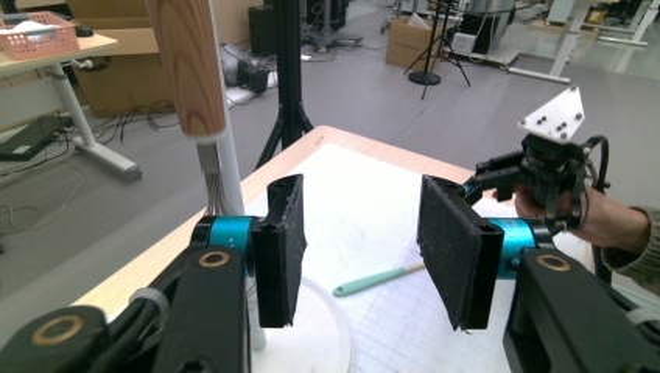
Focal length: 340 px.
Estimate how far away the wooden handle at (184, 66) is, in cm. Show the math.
Real span ≈ 2.2 cm
Endpoints: (165, 70), (218, 61)
Span in the image = √((218 − 165)² + (70 − 61)²) = 54 px
Distance from the camera = focal length × real span / span in the image = 340 × 2.2 / 54 = 13.9 cm
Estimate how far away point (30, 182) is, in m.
1.585
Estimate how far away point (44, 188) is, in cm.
155.5
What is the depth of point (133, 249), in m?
1.290
